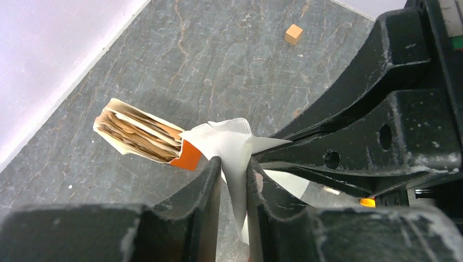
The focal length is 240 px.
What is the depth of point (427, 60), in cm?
6.5
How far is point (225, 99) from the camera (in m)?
0.479
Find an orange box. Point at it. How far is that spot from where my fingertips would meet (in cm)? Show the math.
Where the fingertips would meet: pixel (232, 161), depth ≈ 14.9 cm
Orange box: pixel (293, 35), depth ≈ 47.0 cm
Ahead = object depth - fingertip depth = 47.0 - 14.9 = 32.1 cm
Right of the fingertips ≈ 11.8 cm
Down from the fingertips ≈ -21.2 cm
Straight-line distance = sqrt(ahead^2 + right^2 + down^2) = sqrt(32.1^2 + 11.8^2 + (-21.2)^2) = 40.2 cm
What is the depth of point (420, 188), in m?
0.091
